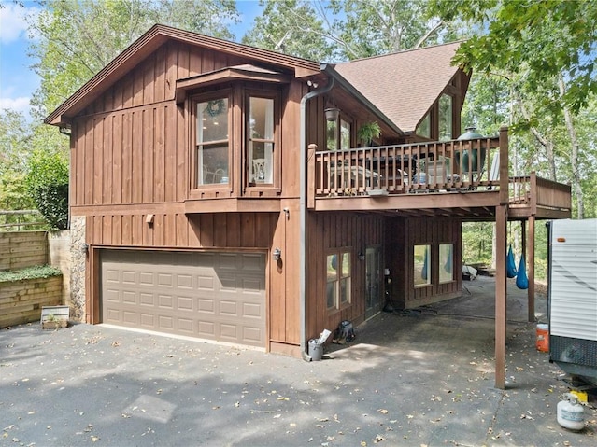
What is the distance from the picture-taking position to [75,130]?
9.69 meters

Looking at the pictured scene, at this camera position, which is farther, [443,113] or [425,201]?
[443,113]

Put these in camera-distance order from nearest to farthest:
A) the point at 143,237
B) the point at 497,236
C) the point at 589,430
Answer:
the point at 589,430, the point at 497,236, the point at 143,237

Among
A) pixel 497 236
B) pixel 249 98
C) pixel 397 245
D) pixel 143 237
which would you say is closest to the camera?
pixel 497 236

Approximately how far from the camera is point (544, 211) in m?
8.33

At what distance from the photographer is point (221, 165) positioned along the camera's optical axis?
24.1ft

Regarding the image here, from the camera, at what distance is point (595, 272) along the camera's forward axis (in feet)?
17.0

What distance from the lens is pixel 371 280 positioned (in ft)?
33.9

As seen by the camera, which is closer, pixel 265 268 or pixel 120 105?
pixel 265 268

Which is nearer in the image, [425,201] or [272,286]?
[425,201]

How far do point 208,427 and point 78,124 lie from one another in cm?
866

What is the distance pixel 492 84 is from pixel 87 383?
2415cm

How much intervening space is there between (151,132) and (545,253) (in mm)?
29009

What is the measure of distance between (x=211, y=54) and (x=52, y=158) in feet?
21.8

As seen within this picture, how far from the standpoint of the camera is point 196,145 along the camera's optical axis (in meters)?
7.52

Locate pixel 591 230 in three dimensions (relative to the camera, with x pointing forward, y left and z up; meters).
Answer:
(5.22, -4.21, -0.09)

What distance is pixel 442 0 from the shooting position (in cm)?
667

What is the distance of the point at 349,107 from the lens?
8.62 m

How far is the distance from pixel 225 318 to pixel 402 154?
4941 millimetres

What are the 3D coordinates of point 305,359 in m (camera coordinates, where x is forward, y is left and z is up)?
(6.79, -0.12, -2.55)

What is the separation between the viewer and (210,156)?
24.5 feet

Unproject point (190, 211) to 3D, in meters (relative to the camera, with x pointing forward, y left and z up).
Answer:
(7.47, 2.23, 0.25)

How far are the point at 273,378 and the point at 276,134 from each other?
4479 millimetres
